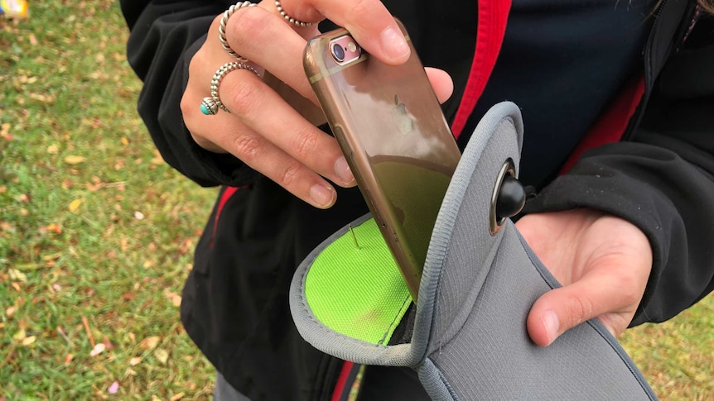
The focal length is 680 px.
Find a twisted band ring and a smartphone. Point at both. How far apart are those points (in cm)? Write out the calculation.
Twisted band ring: pixel (214, 83), depth ≈ 28.9 cm
Smartphone: pixel (388, 140), depth ≈ 26.6 cm
Gap in the image plane ≈ 7.7 cm
Depth gap = 28.9 - 26.6 = 2.3 cm
Distance = √(gap in the image plane² + depth gap²) = √(7.7² + 2.3²) = 8.0 cm
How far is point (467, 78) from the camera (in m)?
0.360
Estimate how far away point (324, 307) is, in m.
0.280
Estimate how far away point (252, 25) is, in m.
0.273
